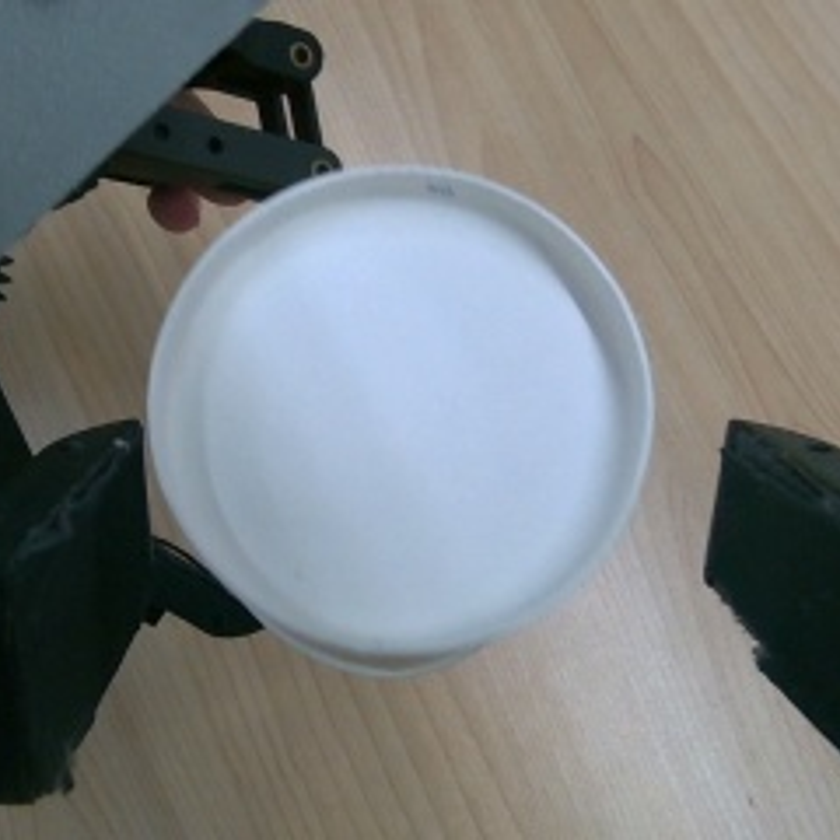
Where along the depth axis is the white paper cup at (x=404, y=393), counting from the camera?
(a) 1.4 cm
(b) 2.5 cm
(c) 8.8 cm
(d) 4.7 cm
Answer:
(c)
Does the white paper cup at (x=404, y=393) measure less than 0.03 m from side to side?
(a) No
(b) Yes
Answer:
(a)
